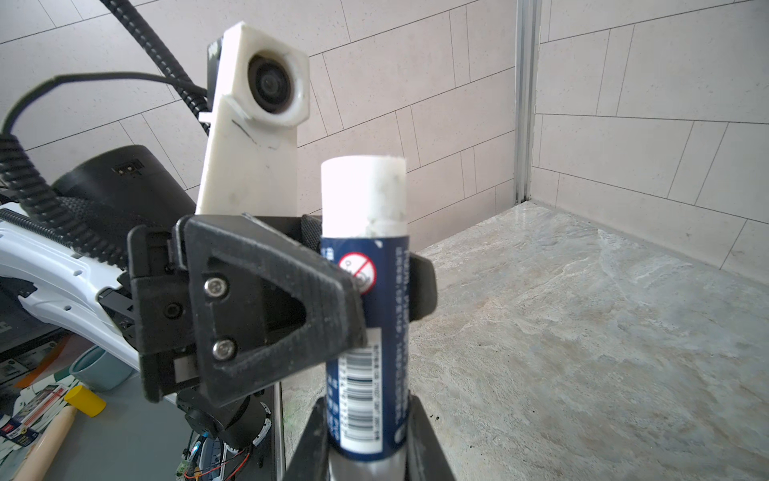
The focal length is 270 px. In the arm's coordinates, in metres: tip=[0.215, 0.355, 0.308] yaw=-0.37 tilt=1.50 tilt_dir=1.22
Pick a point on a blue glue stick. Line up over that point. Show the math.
Blue glue stick: at (365, 292)
Going straight down, the gripper lands at: (367, 414)
Gap right in the image ≈ 0.013 m
Gap up in the image ≈ 0.000 m
Image right, in the arm's axes = (cos(yaw), sin(yaw)) = (cos(-0.37), sin(-0.37)) = (0.932, -0.362)
Image up, in the arm's axes = (-sin(yaw), cos(yaw)) = (0.362, 0.932)
Move = gap right * image right + gap up * image up = 0.013 * (0.932, -0.362) + 0.000 * (0.362, 0.932) = (0.012, -0.005) m
New position = tip + move = (0.215, 0.355) + (0.012, -0.005) = (0.227, 0.350) m
Distance to move = sqrt(0.012^2 + (-0.005)^2) = 0.013 m
Lined up already (within 0.02 m)? 0.013 < 0.02, so yes
